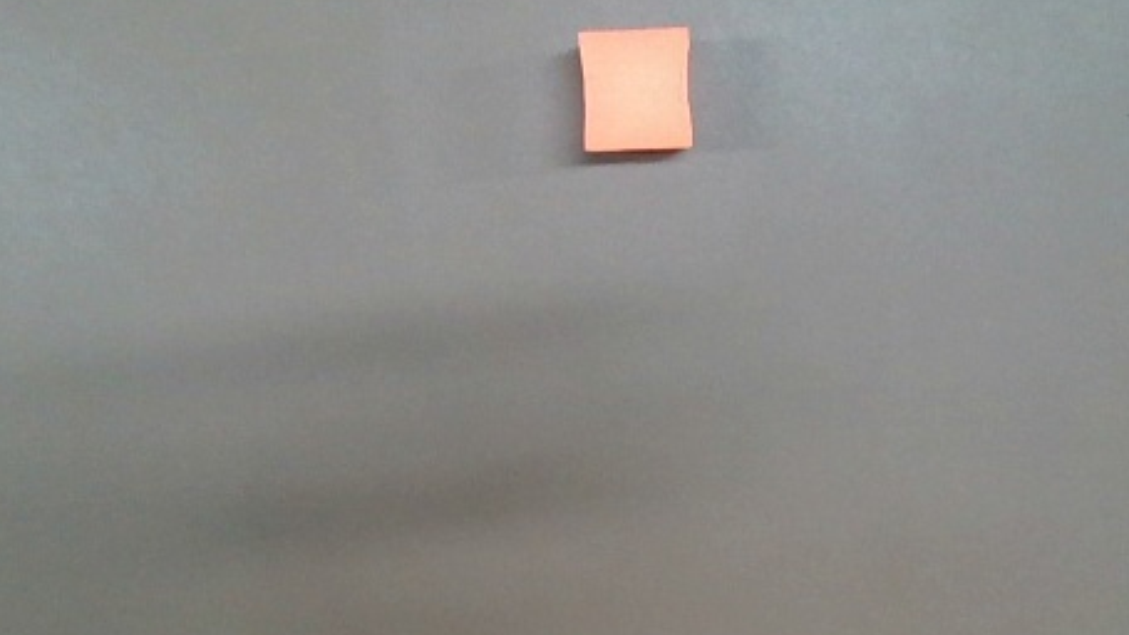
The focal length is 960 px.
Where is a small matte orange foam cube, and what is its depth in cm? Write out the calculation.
Pixel: (636, 68)
Opposite edges: (633, 31), (638, 150)
Size in the image = √((638 − 633)² + (150 − 31)²) = 119 px
Actual size ≈ 6.4 cm
Distance from the camera = focal length × actual size ÷ size in the image = 960 × 6.4 ÷ 119 = 51.6 cm
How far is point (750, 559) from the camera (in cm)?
64.0
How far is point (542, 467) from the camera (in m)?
0.627
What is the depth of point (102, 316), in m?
0.608
